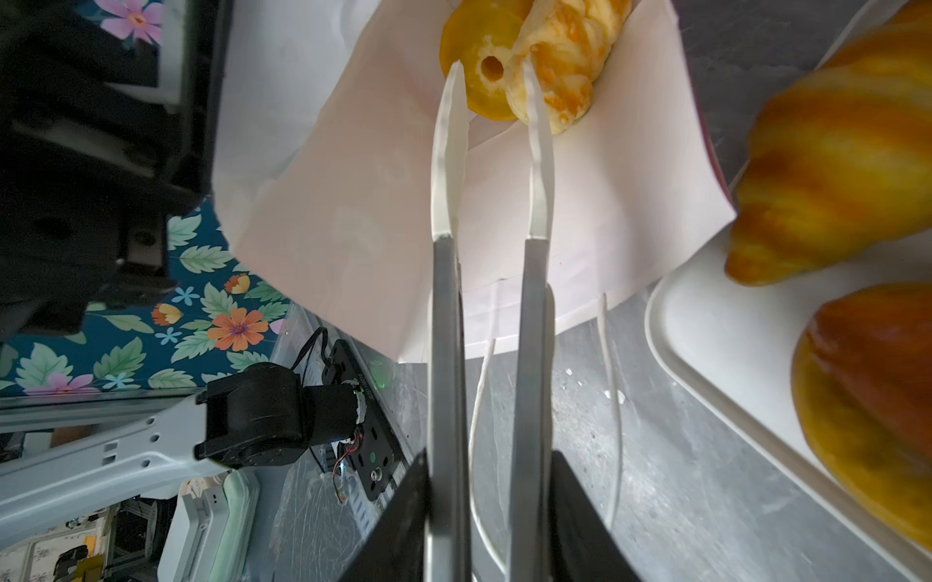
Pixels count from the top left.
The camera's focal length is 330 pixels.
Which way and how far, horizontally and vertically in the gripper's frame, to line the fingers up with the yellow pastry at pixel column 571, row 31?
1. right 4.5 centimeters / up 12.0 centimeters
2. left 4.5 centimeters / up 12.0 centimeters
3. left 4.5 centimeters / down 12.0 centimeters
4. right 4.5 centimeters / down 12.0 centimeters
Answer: 1.
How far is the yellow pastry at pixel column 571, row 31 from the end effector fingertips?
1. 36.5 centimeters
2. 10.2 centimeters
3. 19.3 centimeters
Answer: 3.
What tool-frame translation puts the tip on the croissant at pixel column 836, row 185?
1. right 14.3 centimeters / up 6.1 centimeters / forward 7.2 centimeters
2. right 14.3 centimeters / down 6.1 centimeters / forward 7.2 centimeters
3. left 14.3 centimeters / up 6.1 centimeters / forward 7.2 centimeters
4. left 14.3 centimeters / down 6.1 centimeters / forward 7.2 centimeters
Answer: 1.
